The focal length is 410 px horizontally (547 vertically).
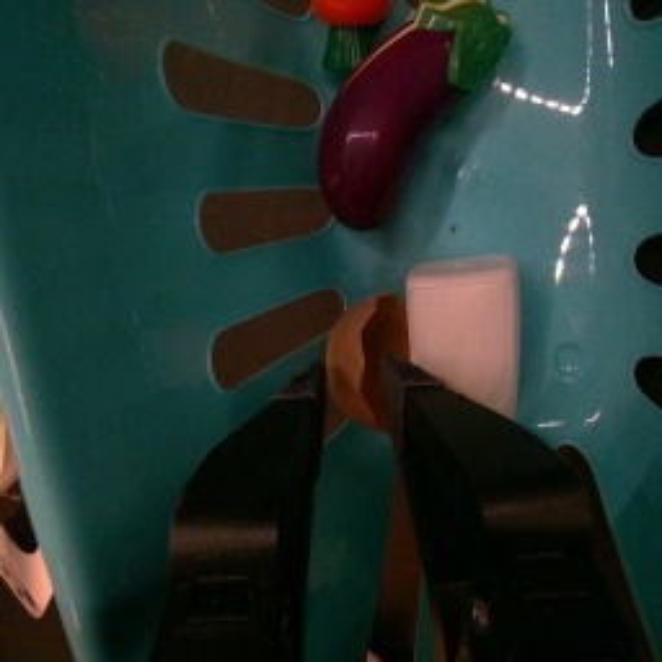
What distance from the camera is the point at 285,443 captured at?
91mm

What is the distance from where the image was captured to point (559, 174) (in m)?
0.152

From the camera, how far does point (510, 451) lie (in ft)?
0.267

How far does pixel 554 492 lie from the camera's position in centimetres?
7.2

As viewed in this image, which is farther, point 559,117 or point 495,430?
point 559,117

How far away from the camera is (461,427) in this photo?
0.091m

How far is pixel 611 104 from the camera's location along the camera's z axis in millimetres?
143

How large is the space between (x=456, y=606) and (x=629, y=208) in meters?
0.123

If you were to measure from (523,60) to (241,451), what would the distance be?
14.6 centimetres

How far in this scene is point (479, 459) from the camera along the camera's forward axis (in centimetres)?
8.0

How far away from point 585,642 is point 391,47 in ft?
0.444

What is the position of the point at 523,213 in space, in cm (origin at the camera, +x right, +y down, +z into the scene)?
(7.5, -3.4, 15.9)

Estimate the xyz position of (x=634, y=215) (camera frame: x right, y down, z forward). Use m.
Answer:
(0.109, -0.031, 0.145)

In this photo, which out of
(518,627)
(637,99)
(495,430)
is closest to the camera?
(518,627)

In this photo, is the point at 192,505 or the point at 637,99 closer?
the point at 192,505

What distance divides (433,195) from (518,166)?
3.3 centimetres

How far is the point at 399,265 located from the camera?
0.176 meters

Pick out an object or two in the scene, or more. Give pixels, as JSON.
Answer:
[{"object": "white-pink block", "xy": [466, 324]}, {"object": "purple toy eggplant", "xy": [389, 133]}, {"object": "small tan eggshell", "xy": [368, 350]}]
